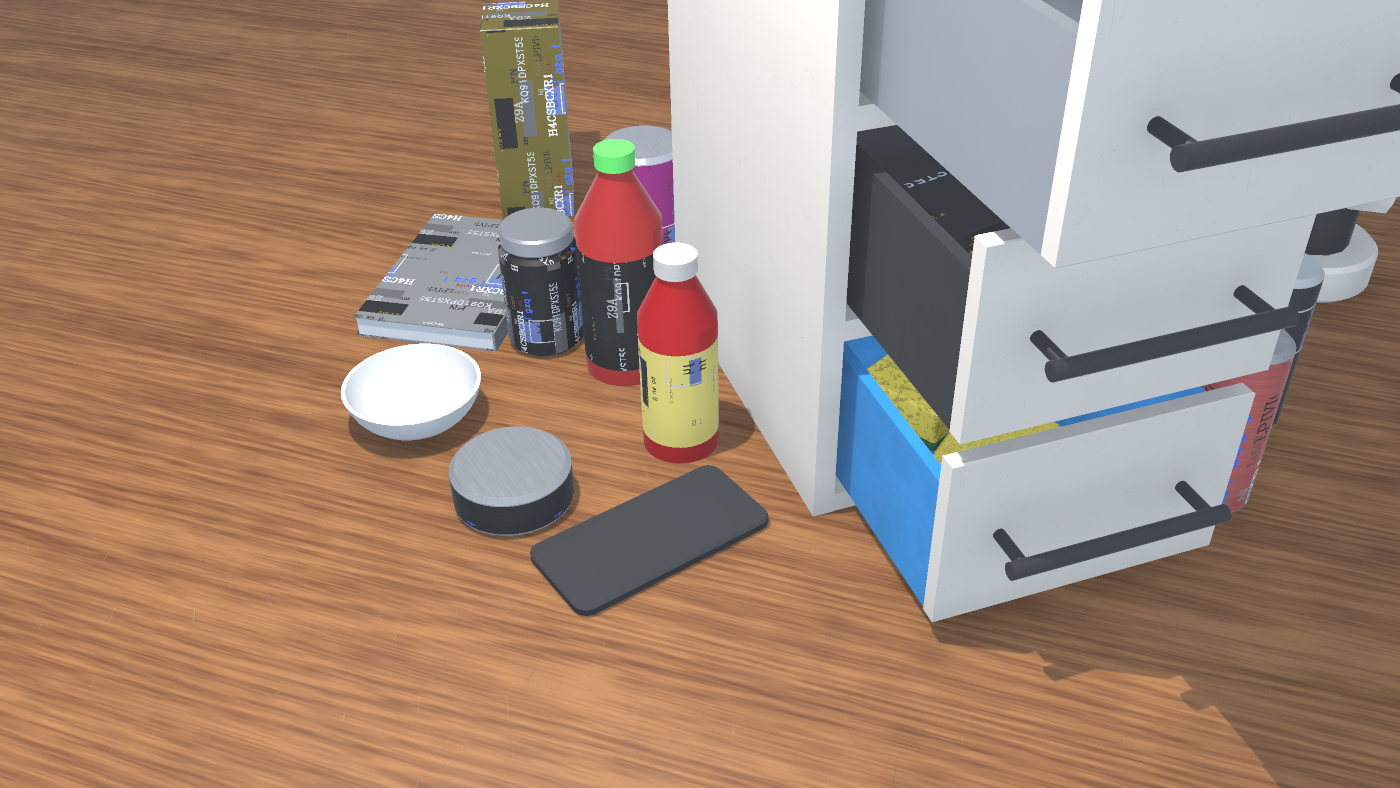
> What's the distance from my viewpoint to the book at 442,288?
109.5 cm
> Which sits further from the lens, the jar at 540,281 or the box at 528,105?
the box
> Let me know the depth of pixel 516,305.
101.4 cm
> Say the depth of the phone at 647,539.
85.6 cm
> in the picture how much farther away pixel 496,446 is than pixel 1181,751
17.4 cm
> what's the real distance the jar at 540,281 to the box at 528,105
24.3 cm
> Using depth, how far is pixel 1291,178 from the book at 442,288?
71.1 cm
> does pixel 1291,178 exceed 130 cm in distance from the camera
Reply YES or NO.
NO
